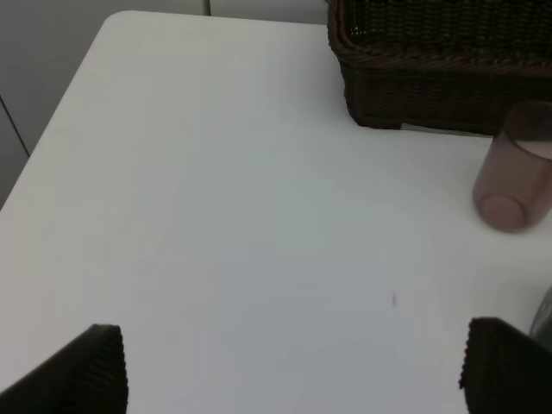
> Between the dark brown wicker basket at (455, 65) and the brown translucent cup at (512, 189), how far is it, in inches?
4.5 inches.
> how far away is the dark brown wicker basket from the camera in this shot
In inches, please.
17.5 inches.
